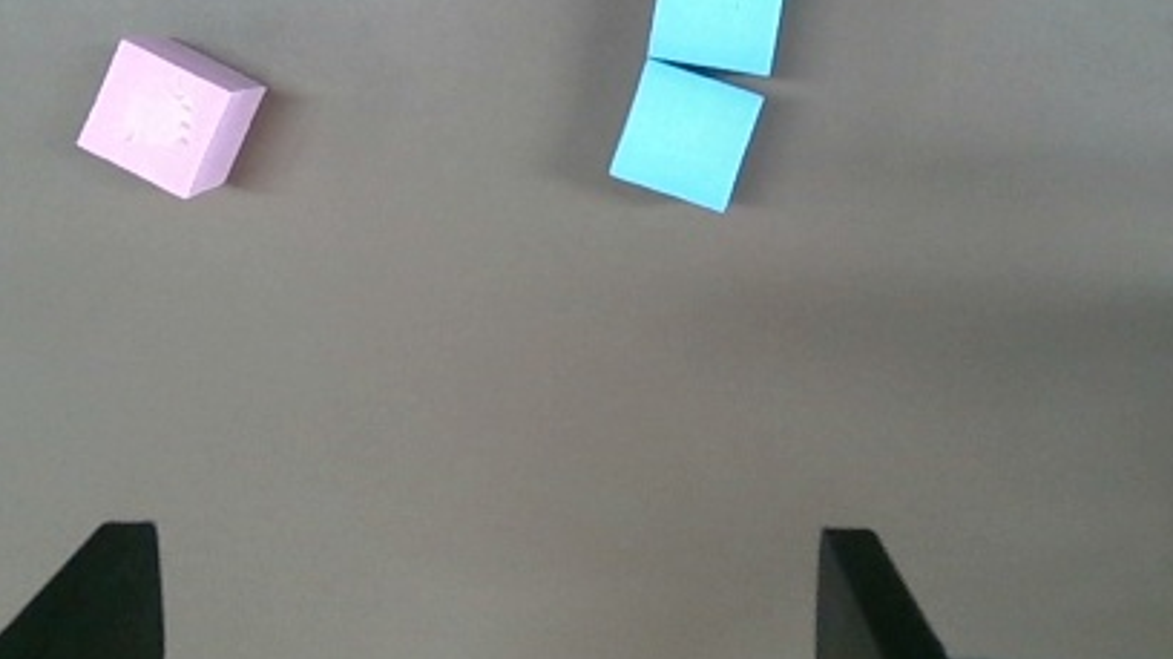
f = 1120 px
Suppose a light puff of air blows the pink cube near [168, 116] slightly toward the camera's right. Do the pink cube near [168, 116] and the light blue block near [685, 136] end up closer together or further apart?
closer together
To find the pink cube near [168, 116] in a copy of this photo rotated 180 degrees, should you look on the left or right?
right
